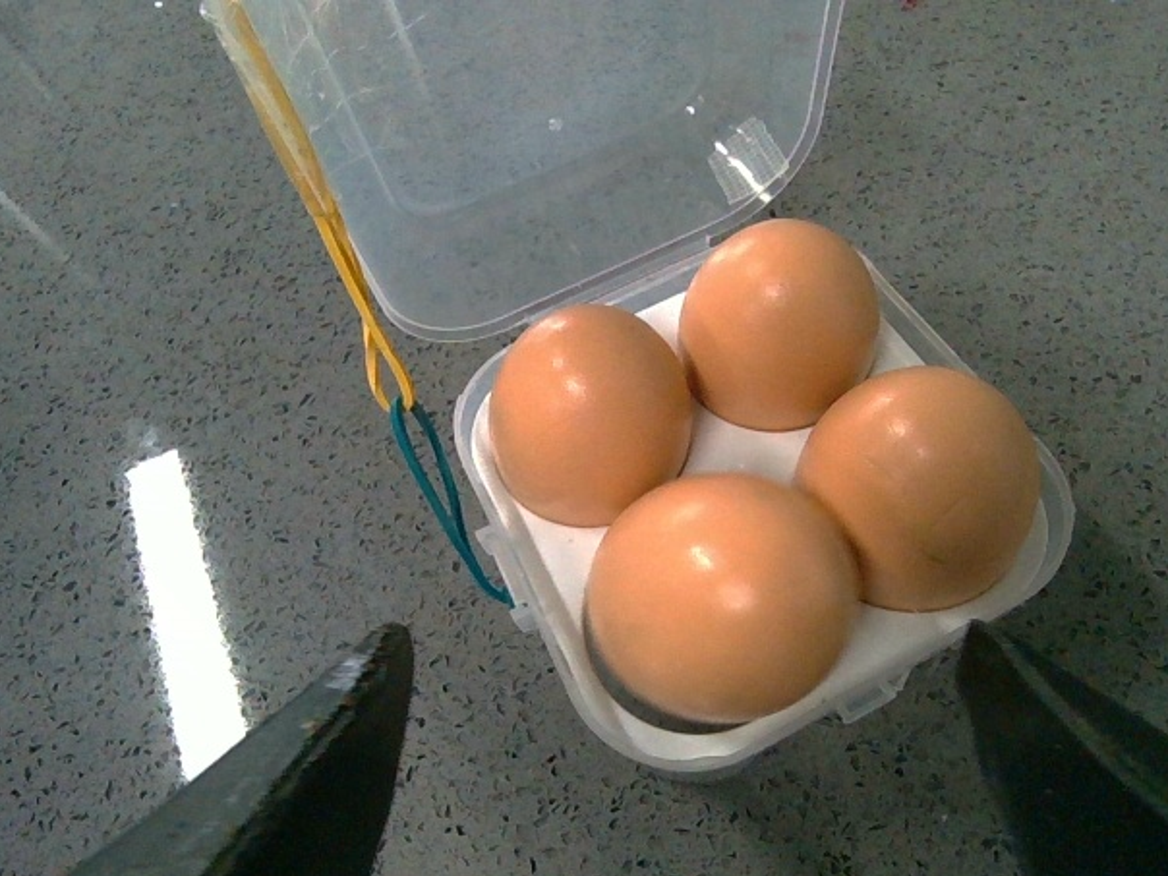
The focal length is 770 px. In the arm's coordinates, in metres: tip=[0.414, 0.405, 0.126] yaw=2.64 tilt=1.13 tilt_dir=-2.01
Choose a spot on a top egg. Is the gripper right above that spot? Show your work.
Top egg: pixel (592, 401)
Going straight down, the gripper lands at: (674, 688)
Gap right in the picture ≈ -0.013 m
Gap up in the picture ≈ 0.049 m
Picture right, in the arm's axes = (cos(yaw), sin(yaw)) = (cos(2.64), sin(2.64)) = (-0.877, 0.481)
Picture up, in the arm's axes = (-sin(yaw), cos(yaw)) = (-0.481, -0.877)
Move = gap right × picture right + gap up × picture up = -0.013 × (-0.877, 0.481) + 0.049 × (-0.481, -0.877) = (-0.012, -0.049) m
Target = tip + move = (0.414, 0.405) + (-0.012, -0.049) = (0.402, 0.356) m
Distance to move = √((-0.012)² + (-0.049)²) = 0.050 m
Lined up (within 0.02 m)? 0.050 ≥ 0.02, so no
